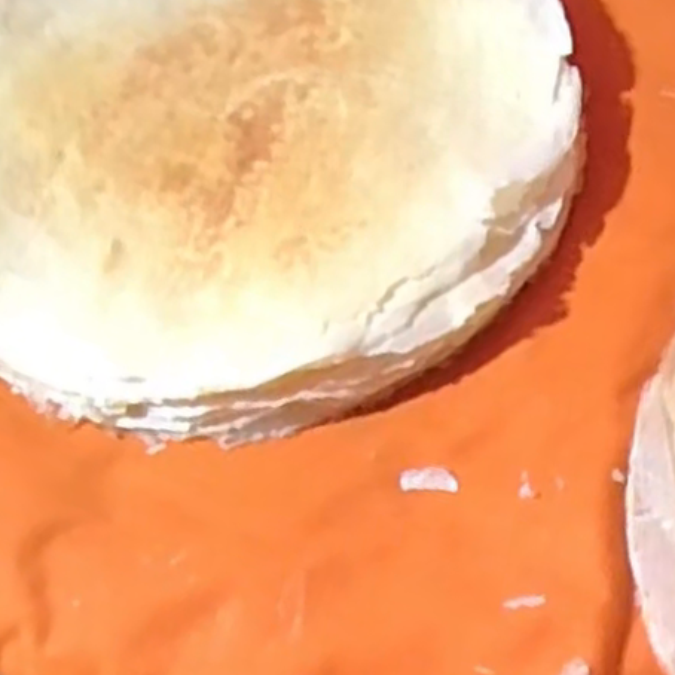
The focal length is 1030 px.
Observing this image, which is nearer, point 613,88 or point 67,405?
point 67,405

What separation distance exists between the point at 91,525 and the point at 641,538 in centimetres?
26.6

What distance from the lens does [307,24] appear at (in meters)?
0.627

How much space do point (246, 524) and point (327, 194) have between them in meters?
0.181

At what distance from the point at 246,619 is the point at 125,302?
173 mm

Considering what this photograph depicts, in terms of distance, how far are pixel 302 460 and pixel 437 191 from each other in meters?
0.156

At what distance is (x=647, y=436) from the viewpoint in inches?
19.56

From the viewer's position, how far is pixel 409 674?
1.501 feet

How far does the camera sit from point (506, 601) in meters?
0.467

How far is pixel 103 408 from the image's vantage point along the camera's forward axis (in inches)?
20.50

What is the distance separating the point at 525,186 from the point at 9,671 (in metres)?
0.351

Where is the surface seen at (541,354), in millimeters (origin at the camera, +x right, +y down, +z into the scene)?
(107, 9, 531)

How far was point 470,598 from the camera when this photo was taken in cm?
47.3

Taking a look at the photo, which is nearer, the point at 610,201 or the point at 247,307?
the point at 247,307

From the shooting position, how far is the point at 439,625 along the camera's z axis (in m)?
0.467

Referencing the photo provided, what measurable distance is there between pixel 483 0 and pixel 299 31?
0.363 ft

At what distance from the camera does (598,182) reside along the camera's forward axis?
0.582m

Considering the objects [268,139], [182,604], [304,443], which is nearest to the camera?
[182,604]

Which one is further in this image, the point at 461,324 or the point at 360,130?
the point at 360,130

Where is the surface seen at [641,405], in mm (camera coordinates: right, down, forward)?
(152, 34, 503)

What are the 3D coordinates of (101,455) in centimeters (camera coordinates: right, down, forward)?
(-11.9, 6.0, 53.0)

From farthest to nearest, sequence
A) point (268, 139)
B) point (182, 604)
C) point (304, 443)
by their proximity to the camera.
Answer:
point (268, 139) > point (304, 443) > point (182, 604)

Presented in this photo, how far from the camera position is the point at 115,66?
61.8 cm
